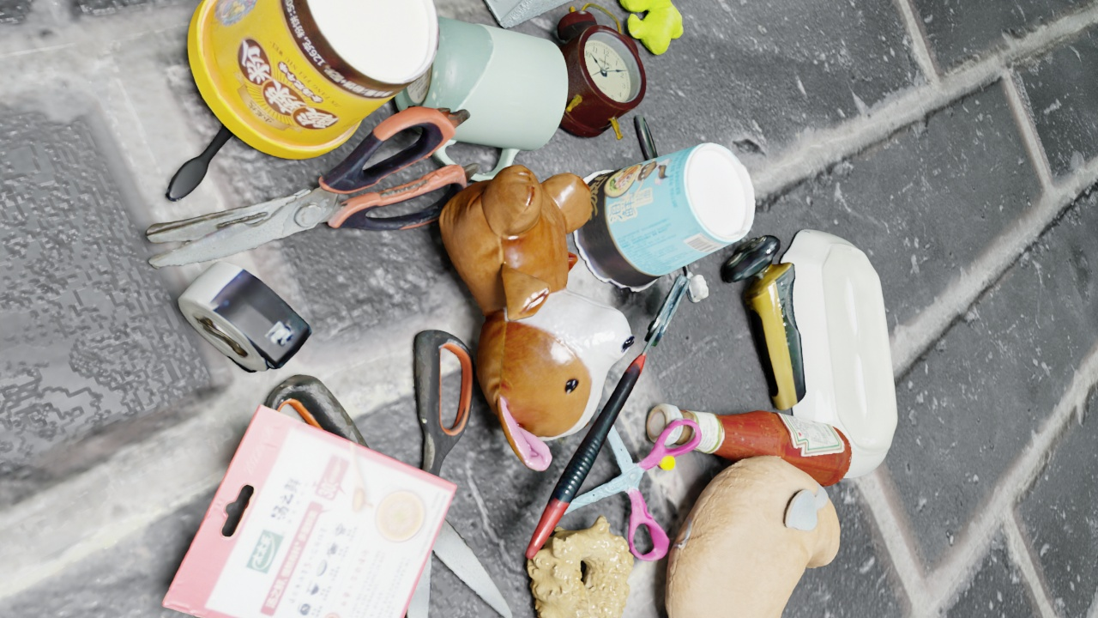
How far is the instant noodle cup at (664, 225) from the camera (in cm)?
64.1
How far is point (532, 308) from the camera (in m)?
0.486
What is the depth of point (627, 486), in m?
0.610
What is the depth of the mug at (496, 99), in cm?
57.9
